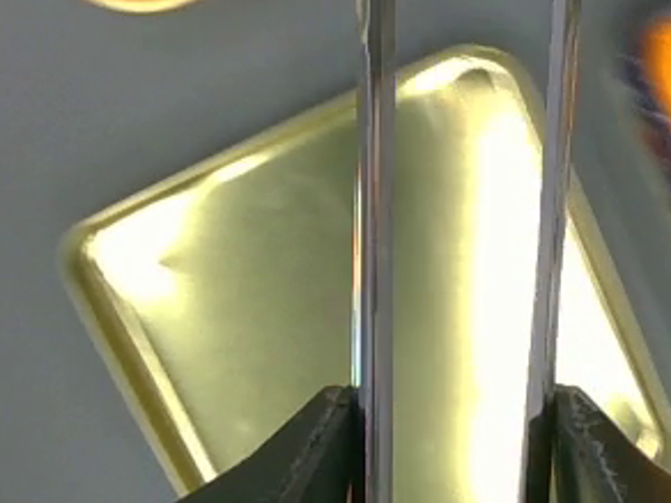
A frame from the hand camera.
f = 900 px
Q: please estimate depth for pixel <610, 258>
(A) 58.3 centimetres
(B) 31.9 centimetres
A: B
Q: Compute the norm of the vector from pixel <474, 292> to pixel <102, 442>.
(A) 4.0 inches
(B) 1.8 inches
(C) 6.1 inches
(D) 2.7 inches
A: C
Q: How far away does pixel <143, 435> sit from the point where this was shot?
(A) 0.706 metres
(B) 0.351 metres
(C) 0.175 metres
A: B
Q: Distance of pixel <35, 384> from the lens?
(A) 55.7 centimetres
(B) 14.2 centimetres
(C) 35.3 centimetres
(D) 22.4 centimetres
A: C
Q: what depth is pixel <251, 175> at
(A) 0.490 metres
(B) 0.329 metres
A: B
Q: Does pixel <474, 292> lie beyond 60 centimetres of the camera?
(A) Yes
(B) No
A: B
